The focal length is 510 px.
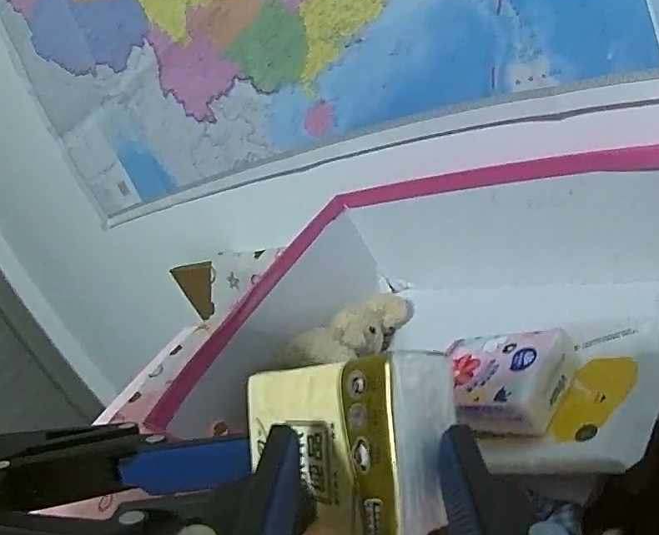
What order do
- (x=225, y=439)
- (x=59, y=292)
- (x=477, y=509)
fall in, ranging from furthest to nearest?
(x=59, y=292), (x=225, y=439), (x=477, y=509)

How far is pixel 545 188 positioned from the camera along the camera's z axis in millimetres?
312

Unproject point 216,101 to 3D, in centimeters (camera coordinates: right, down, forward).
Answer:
(-11.1, -16.4, 47.8)

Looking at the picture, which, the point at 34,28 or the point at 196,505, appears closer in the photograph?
the point at 196,505

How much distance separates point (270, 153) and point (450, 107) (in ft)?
0.634

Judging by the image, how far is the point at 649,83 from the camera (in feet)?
0.841

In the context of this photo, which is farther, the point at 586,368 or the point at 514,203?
the point at 514,203

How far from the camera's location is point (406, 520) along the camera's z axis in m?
0.107

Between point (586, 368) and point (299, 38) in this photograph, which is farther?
point (299, 38)

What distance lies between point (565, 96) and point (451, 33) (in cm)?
8.6

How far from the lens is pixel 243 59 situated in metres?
0.429

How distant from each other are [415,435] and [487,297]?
0.964 feet

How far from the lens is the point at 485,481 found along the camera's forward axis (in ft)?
0.290

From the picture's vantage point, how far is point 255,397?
15.1 centimetres

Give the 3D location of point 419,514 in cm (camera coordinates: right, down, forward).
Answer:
(2.1, 5.8, 10.9)

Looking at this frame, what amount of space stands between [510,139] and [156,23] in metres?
0.360

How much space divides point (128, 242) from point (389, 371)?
2.455 feet

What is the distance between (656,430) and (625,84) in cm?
21.3

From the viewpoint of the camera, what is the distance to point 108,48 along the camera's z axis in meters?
0.522

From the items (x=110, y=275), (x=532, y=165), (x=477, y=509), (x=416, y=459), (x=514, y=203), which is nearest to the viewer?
(x=477, y=509)

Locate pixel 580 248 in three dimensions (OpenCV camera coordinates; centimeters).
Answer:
(17.1, -1.5, 32.4)

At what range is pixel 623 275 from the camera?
1.037 feet

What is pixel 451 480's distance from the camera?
99 millimetres
